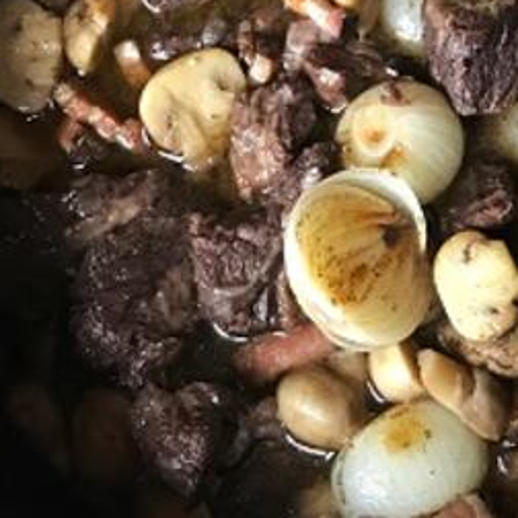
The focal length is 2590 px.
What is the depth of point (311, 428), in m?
0.571
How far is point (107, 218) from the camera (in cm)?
59.0
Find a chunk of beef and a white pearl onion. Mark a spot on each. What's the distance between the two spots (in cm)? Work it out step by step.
Chunk of beef: at (134, 299), depth: about 58.5 cm
White pearl onion: at (408, 463), depth: about 56.2 cm
Offset in the image plane: about 7.0 cm
Depth offset = 58.5 - 56.2 = 2.3 cm
Distance = sqrt(offset in the image plane^2 + depth offset^2) = sqrt(7.0^2 + 2.3^2) = 7.4 cm
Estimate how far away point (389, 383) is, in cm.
57.4
